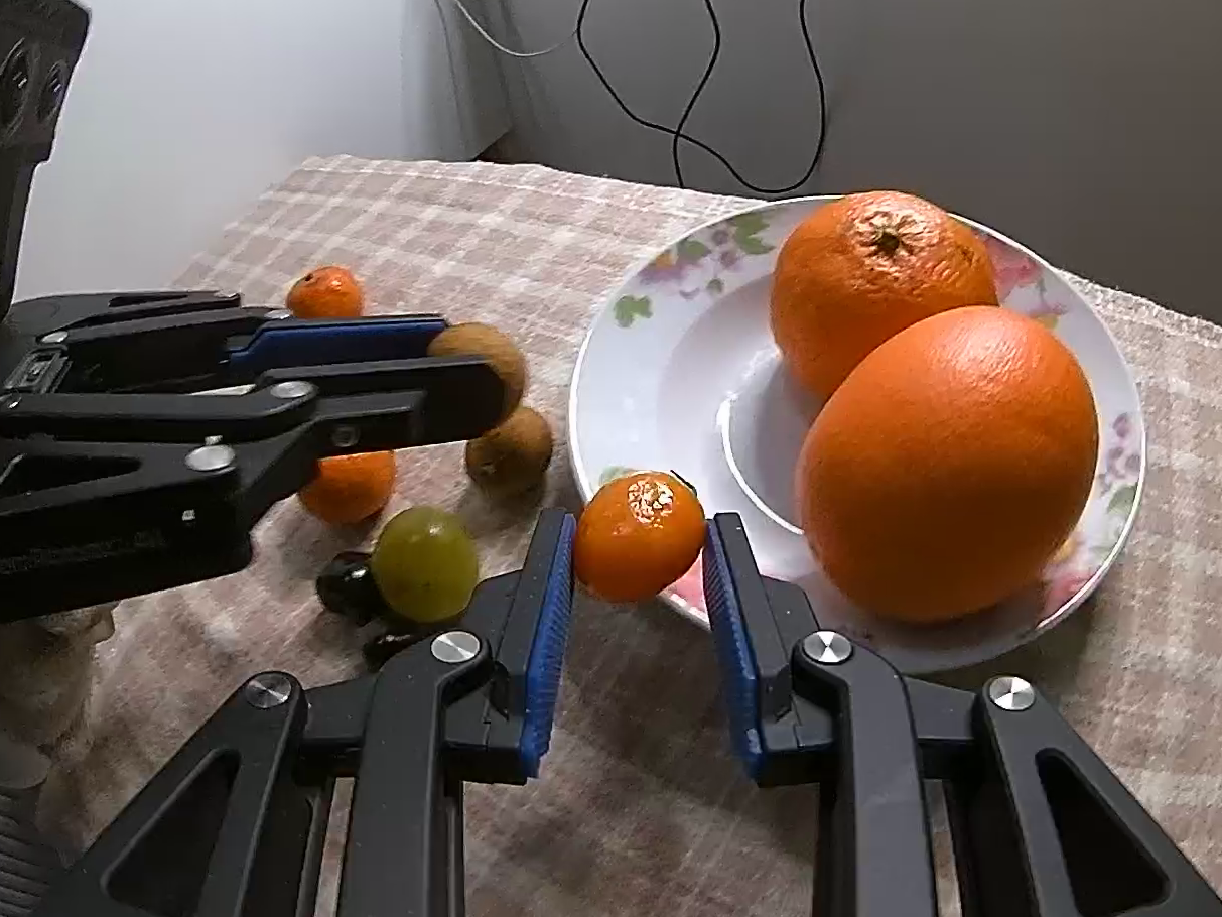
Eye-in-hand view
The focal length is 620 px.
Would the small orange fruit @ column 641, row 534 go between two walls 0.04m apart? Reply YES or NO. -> YES.
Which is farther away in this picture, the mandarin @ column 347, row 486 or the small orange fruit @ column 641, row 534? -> The mandarin.
